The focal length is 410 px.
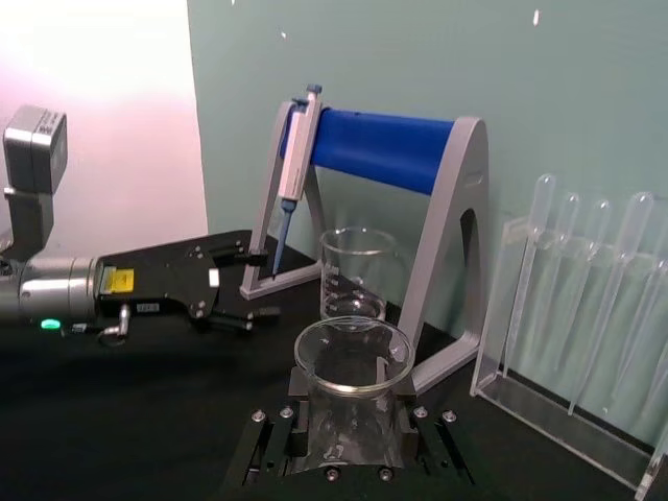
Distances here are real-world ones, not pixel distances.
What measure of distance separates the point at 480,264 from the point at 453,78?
0.206m

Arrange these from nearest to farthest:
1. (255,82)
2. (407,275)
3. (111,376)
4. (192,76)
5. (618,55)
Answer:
(618,55) < (111,376) < (407,275) < (255,82) < (192,76)

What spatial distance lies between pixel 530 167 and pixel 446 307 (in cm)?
20.6

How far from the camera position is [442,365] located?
17.60 inches

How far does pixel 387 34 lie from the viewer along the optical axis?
508mm

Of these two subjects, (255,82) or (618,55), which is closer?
(618,55)

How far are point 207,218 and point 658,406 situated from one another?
1.013 metres

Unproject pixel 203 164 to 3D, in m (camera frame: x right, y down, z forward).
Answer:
(-0.332, -0.223, 1.060)

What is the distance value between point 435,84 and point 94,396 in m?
0.492

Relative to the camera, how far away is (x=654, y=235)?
0.966 ft

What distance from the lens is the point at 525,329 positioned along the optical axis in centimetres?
44.1

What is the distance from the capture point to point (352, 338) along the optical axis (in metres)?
0.175

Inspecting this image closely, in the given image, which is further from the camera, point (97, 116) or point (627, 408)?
point (97, 116)

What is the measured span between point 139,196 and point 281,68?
20.63 inches

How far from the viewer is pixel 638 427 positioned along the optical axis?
1.236 feet

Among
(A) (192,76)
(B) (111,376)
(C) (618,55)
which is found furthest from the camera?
(A) (192,76)

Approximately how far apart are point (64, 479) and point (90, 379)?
124mm

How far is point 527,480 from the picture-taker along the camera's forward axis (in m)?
0.331

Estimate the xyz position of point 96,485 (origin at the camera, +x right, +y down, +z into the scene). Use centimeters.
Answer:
(-18.1, 18.1, 31.3)

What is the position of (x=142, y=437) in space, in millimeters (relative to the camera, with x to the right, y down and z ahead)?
(-165, 164, 357)

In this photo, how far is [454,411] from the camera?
40.1cm

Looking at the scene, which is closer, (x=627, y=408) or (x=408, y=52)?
(x=627, y=408)

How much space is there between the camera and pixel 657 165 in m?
0.325
